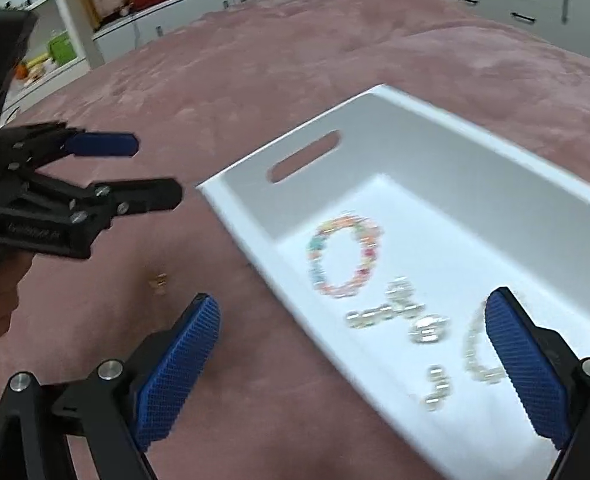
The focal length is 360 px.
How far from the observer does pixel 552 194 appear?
0.606 ft

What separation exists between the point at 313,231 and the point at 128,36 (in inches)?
63.60

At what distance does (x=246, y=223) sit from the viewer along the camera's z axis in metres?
0.228

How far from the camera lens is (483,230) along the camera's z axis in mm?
269

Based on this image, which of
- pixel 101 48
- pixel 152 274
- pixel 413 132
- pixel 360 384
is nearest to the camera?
pixel 360 384

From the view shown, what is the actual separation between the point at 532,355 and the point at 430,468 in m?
0.160

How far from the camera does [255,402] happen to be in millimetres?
248

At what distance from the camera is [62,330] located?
13.22 inches

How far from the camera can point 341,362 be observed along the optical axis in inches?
6.10

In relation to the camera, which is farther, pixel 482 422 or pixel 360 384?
pixel 482 422

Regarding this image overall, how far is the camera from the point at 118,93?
0.762 meters

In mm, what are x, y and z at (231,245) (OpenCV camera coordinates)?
(-62, 6, 351)

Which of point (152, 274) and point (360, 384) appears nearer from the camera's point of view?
point (360, 384)

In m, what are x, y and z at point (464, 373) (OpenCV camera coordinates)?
(0.114, 0.098, 0.221)

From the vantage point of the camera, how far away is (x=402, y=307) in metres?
0.268

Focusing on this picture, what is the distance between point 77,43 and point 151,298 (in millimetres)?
1273

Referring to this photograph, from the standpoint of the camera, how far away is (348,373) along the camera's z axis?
15.1 cm

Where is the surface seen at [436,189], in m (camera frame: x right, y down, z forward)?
(0.124, -0.043, 0.297)

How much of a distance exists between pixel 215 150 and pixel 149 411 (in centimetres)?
40.6

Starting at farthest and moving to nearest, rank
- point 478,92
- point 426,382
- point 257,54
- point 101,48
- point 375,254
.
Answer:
point 101,48 > point 257,54 > point 478,92 > point 375,254 > point 426,382

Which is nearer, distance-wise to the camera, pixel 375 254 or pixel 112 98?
pixel 375 254

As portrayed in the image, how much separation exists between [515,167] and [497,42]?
46.3 centimetres

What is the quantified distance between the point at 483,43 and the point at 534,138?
0.290 m
